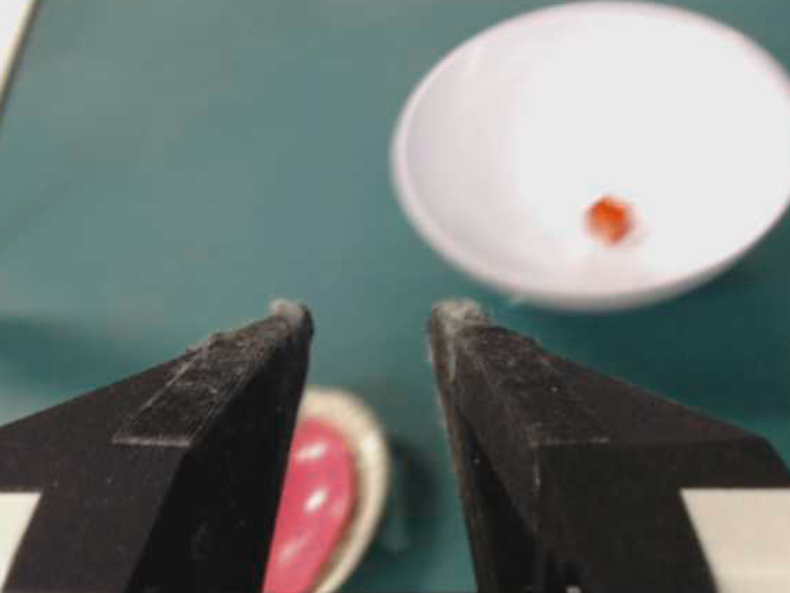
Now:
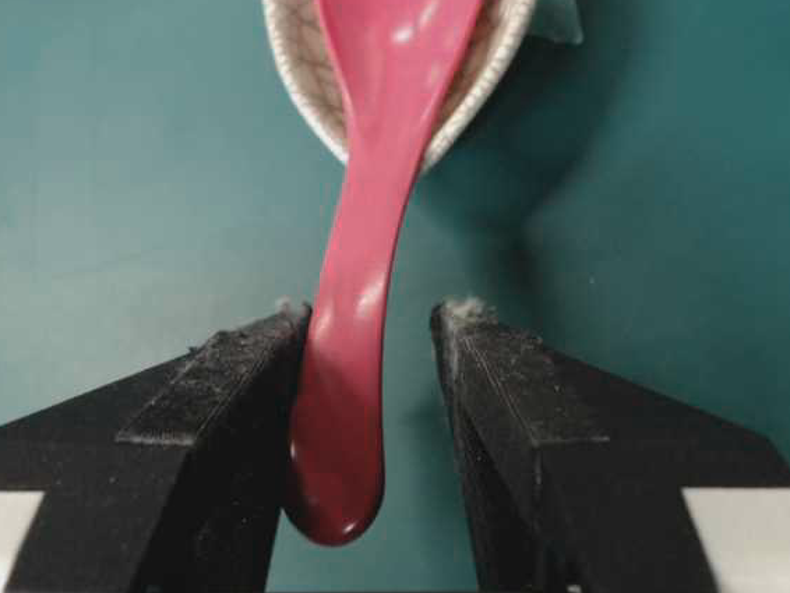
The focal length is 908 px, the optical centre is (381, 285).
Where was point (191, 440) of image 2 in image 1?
on the gripper
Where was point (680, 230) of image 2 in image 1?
out of view
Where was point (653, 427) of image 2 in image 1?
on the gripper
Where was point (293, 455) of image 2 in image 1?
moved
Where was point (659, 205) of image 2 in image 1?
out of view
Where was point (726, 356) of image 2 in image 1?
out of view
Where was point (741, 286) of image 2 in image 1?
out of view
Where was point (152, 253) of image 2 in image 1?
out of view
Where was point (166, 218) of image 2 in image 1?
out of view
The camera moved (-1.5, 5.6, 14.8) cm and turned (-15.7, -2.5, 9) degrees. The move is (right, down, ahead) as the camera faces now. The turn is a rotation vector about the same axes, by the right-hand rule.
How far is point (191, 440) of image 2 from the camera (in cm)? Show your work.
Same point in image 1: it moves with the camera, so can't triangulate
Depth by eye ≈ 8.9 cm
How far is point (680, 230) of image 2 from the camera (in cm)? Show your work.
Same point in image 1: out of view, so can't triangulate
Depth by eye ≈ 18.4 cm
